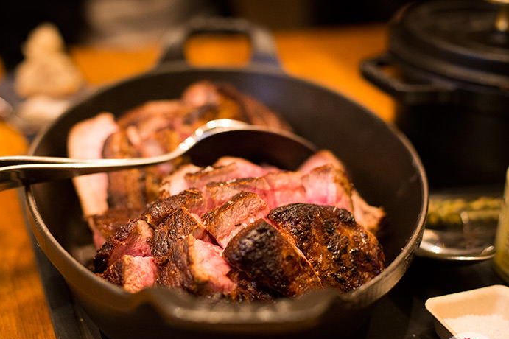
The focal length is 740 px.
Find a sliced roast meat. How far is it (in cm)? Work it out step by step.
Location: (332, 243)
Edges: (281, 206), (376, 274)
Apparent size = √((376 − 281)² + (274 − 206)²) = 117 px
Actual size ≈ 6.1 cm
Distance = focal length × actual size / apparent size = 740 × 6.1 / 117 = 38.6 cm
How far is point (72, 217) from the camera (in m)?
0.47
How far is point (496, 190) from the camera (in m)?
0.52
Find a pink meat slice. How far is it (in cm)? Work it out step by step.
Location: (91, 149)
Edges: (90, 216), (93, 117)
Apparent size = √((93 − 90)² + (216 − 117)²) = 99 px
Actual size ≈ 6.5 cm
Distance = focal length × actual size / apparent size = 740 × 6.5 / 99 = 48.6 cm
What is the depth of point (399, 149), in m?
0.46
